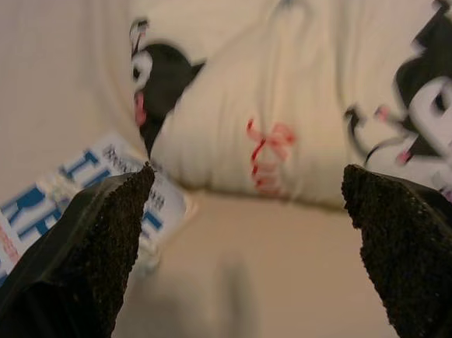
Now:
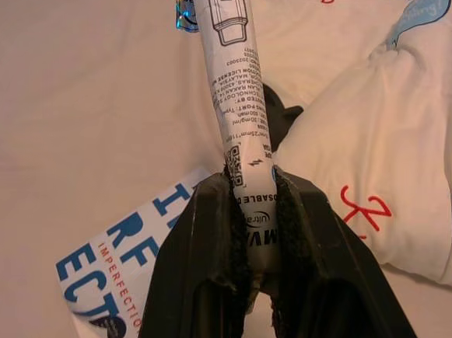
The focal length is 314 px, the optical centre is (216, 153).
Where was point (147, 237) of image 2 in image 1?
[50, 207]
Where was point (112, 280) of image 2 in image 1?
[7, 258]
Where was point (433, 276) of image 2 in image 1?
[338, 197]
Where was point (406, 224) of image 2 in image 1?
[309, 148]
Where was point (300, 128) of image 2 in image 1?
[206, 75]
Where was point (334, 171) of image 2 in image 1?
[240, 107]
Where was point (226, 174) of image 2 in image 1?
on the gripper
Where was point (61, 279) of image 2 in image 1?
out of view
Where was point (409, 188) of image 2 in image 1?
[308, 115]
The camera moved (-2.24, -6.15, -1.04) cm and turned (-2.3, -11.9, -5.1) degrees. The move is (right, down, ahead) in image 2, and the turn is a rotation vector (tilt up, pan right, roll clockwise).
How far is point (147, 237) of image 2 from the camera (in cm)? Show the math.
Same point in image 1: (50, 207)
Lens distortion: small
With the camera's turn undone = (50, 207) rotated by (2.3, 11.9, 5.1) degrees = (124, 179)
Disparity in y = 179 - 237 = -58 px
Pixels from centre = 179 - 153 = 26 px
Depth = (focal length * move down - pixels from centre * move ahead) / disparity = (314 * (-6.15) - 26 * (-1.04)) / (-58) = (-1931.1 - (-27.04)) / (-58) = -1904.06 / (-58) = 32.8 cm
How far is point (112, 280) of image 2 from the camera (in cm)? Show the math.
Same point in image 1: (7, 258)
Lens distortion: small
With the camera's turn undone = (7, 258) rotated by (2.3, 11.9, 5.1) degrees = (86, 220)
Disparity in y = 220 - 280 = -60 px
Pixels from centre = 220 - 153 = 67 px
Depth = (focal length * move down - pixels from centre * move ahead) / disparity = (314 * (-6.15) - 67 * (-1.04)) / (-60) = (-1931.1 - (-69.68)) / (-60) = -1861.42 / (-60) = 31.0 cm
